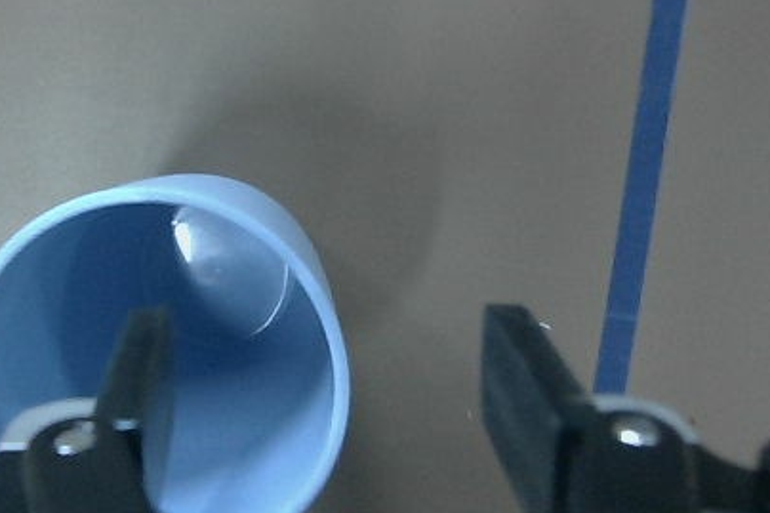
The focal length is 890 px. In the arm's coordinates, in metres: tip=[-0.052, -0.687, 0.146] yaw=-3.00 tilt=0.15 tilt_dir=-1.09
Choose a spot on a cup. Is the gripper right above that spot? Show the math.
Cup: pixel (204, 246)
Spot straight below the gripper: (329, 326)
Error right in the picture ≈ -0.040 m
Error up in the picture ≈ -0.002 m
Picture right, in the arm's axes = (cos(yaw), sin(yaw)) = (cos(-3.00), sin(-3.00)) = (-0.990, -0.141)
Picture up, in the arm's axes = (-sin(yaw), cos(yaw)) = (0.141, -0.990)
Move = error right * picture right + error up * picture up = -0.040 * (-0.990, -0.141) + (-0.002) * (0.141, -0.990) = (0.039, 0.008) m
Goal = tip + move = (-0.052, -0.687) + (0.039, 0.008) = (-0.013, -0.679) m
Distance to move = sqrt(0.039^2 + 0.008^2) = 0.040 m
Lined up (within 0.02 m)? 0.040 >= 0.02, so no
